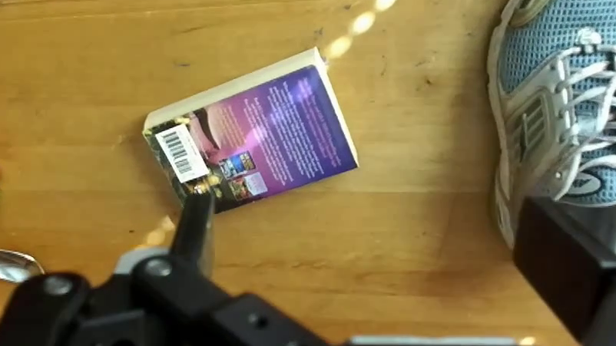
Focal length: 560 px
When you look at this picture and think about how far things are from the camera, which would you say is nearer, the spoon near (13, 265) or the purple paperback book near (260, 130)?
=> The purple paperback book.
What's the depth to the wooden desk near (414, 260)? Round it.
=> 22 inches.
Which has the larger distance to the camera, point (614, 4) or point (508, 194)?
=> Point (508, 194).
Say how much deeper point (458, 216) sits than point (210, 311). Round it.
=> 18 inches.
